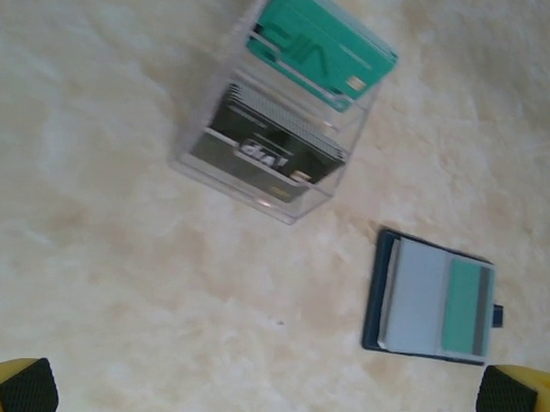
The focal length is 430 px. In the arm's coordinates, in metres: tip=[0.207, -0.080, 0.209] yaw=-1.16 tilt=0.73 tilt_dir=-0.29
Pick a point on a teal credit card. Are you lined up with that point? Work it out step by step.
Teal credit card: at (463, 308)
Spot straight below the gripper: (105, 303)
Error right in the picture ≈ 0.318 m
Error up in the picture ≈ -0.018 m
Picture right, in the arm's axes = (cos(yaw), sin(yaw)) = (cos(-1.16), sin(-1.16)) = (0.399, -0.917)
Picture up, in the arm's axes = (-sin(yaw), cos(yaw)) = (0.917, 0.399)
Move = error right · picture right + error up · picture up = 0.318 · (0.399, -0.917) + (-0.018) · (0.917, 0.399) = (0.110, -0.299) m
Target = tip + move = (0.207, -0.080) + (0.110, -0.299) = (0.317, -0.379) m
Length of the move = √(0.110² + (-0.299)²) = 0.319 m
Lined up (within 0.02 m)? 0.319 ≥ 0.02, so no
